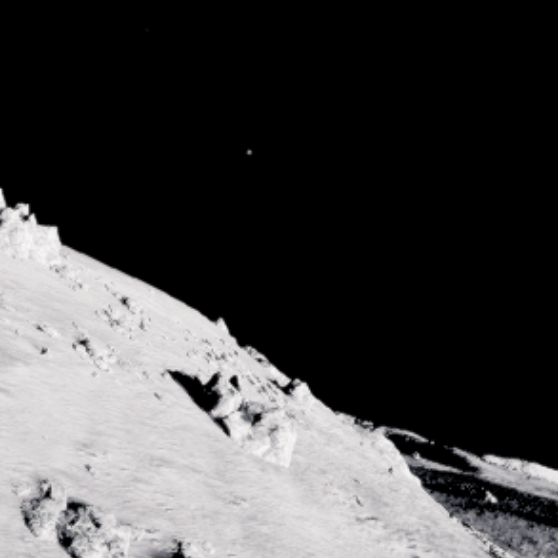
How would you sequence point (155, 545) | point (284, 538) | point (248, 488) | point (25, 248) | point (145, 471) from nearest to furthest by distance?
1. point (155, 545)
2. point (145, 471)
3. point (284, 538)
4. point (248, 488)
5. point (25, 248)

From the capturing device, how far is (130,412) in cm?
2906

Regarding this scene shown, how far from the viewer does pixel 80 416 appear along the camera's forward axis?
82.3ft

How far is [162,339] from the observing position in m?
46.9

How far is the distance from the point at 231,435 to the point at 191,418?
8.34 feet

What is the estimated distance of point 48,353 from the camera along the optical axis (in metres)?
28.9

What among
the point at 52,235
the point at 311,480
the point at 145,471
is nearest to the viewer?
the point at 145,471

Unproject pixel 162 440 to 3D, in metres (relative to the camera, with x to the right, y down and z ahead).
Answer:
(-5.51, 7.41, 28.04)

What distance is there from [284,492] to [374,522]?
7.32 m

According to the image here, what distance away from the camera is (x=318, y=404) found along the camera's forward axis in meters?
81.3

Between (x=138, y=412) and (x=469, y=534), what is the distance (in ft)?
107

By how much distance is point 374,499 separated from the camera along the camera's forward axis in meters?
41.7

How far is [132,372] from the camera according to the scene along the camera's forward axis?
34.5m

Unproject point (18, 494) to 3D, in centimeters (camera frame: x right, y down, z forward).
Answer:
(-760, 623, 1706)

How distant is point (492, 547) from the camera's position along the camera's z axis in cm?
5077

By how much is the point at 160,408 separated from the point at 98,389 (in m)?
4.25

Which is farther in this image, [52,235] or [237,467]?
[52,235]

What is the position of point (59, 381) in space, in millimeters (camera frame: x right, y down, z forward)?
(-10194, 4767, 27172)

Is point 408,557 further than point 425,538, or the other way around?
point 425,538

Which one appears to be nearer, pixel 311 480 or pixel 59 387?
pixel 59 387

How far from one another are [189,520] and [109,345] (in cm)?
1665

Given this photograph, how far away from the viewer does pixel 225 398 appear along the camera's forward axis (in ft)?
121

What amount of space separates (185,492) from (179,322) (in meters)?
35.3
